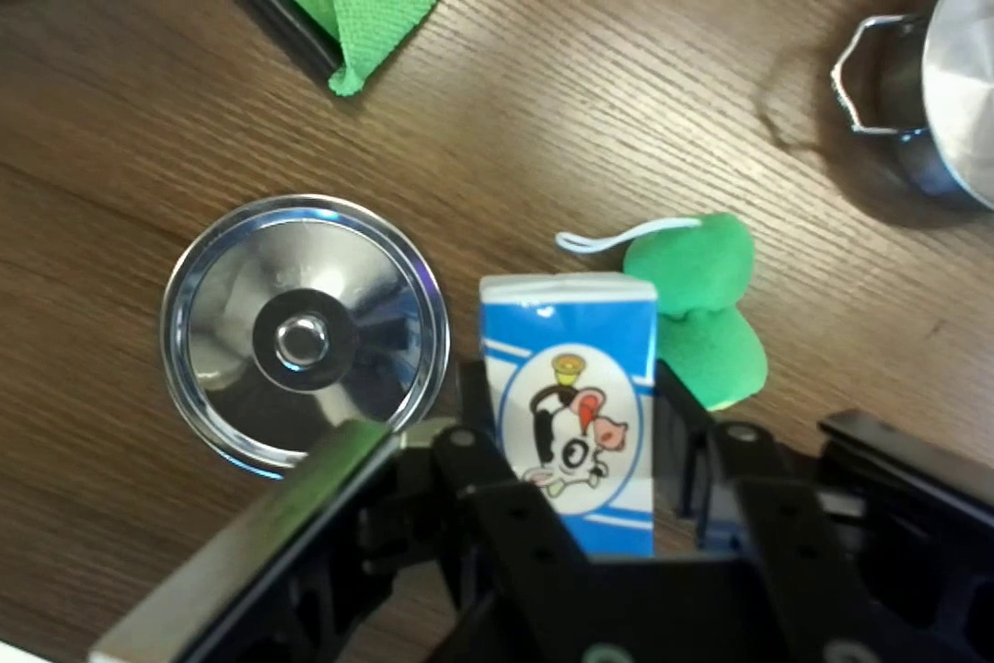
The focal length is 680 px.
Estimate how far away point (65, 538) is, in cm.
24.4
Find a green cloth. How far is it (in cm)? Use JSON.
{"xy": [367, 47], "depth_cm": 22.0}
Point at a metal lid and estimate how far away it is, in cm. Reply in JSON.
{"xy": [306, 314], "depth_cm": 23.6}
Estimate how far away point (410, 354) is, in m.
0.240
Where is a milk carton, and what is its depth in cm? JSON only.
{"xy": [568, 323], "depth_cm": 14.6}
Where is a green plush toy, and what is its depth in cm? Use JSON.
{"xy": [695, 261], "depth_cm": 21.3}
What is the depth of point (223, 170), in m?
0.231
